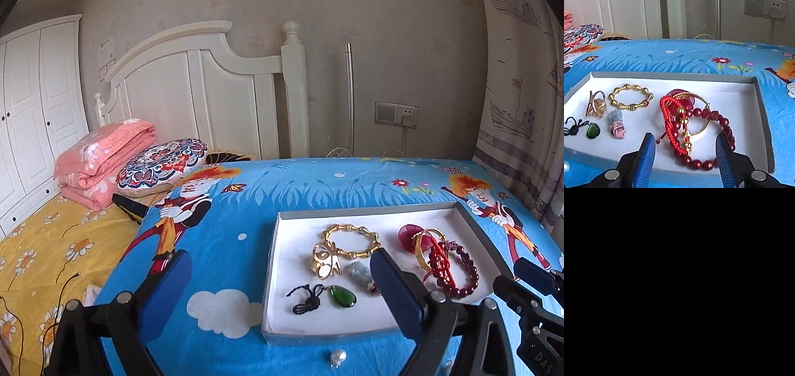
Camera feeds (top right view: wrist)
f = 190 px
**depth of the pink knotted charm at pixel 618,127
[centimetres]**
23.3cm

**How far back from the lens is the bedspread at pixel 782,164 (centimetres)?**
18.3cm

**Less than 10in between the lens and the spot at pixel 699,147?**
yes

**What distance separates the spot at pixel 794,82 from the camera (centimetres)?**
31.5cm

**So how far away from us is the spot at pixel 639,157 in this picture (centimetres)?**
9.2cm

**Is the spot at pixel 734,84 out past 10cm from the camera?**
yes

